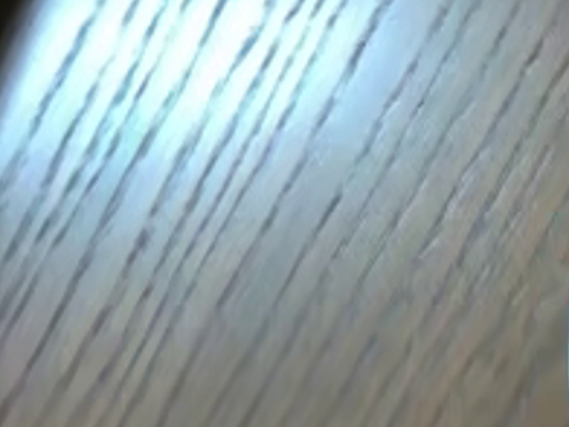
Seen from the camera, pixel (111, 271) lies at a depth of 6.9 inches.
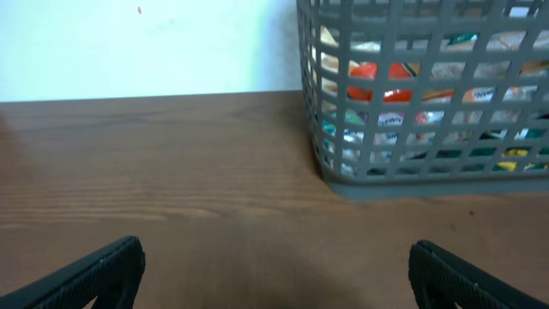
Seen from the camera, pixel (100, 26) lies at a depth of 20.6 inches.
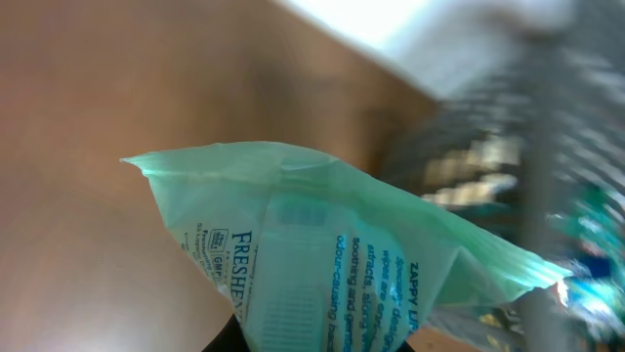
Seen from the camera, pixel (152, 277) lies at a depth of 12.6 inches.
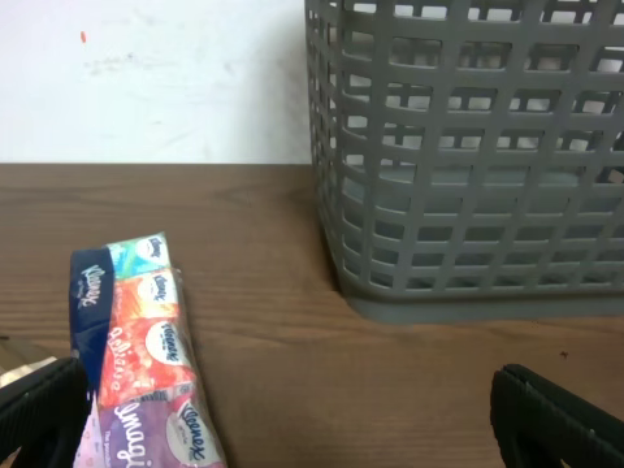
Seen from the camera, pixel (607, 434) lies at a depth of 2.5 inches.
